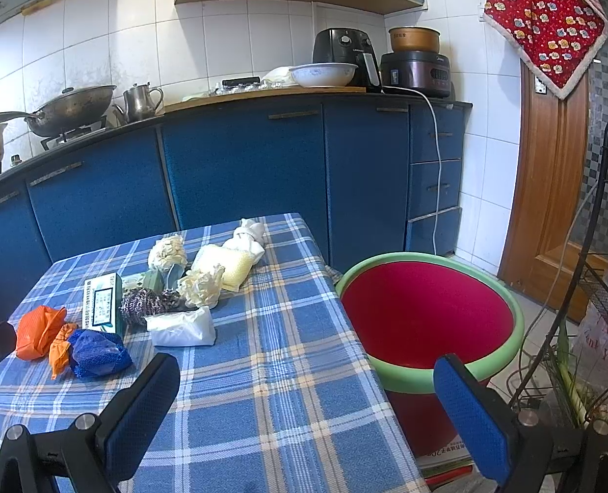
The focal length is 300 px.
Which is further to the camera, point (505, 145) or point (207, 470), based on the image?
point (505, 145)

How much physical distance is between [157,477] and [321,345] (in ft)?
0.60

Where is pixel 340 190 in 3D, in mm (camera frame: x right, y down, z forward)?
(120, -185, 972)

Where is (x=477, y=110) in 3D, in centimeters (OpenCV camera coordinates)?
(77.1, -62.8, 109.7)

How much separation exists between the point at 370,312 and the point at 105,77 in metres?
1.25

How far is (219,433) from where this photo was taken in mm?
186

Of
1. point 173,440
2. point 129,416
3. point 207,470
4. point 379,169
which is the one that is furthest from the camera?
point 379,169

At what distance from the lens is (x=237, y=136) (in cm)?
74.4

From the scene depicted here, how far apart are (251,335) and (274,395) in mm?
80

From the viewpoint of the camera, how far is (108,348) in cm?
23.4

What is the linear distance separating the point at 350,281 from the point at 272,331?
0.512ft

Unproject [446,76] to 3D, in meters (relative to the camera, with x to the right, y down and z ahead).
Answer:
(0.594, -0.733, 1.025)

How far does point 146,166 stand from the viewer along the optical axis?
0.66 metres

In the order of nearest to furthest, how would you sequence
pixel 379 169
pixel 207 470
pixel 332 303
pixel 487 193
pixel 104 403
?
pixel 207 470, pixel 104 403, pixel 332 303, pixel 379 169, pixel 487 193

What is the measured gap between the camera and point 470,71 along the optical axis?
104.0 centimetres

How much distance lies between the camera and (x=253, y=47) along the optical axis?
3.605ft

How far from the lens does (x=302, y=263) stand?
0.40 m

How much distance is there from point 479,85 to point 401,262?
44.91 inches

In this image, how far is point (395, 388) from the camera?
0.833 feet

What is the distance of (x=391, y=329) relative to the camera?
0.48 metres

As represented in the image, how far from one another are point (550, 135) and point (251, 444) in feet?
4.16

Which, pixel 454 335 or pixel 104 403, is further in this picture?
pixel 454 335

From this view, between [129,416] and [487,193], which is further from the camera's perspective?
[487,193]
